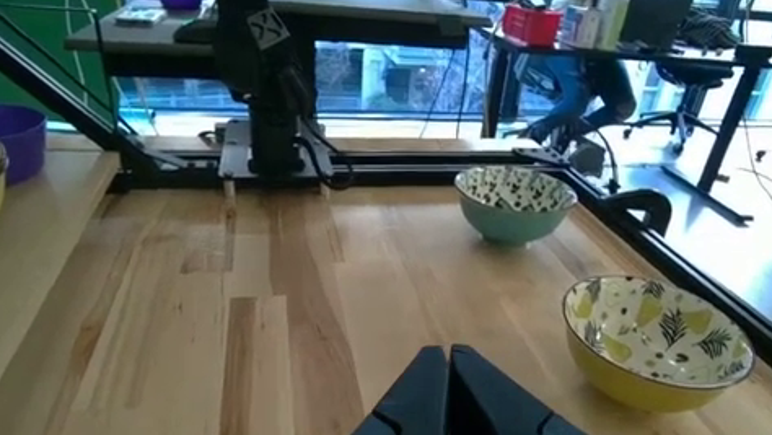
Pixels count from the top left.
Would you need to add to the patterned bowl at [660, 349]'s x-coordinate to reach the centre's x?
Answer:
No
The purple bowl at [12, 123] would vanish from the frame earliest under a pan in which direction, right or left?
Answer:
Right
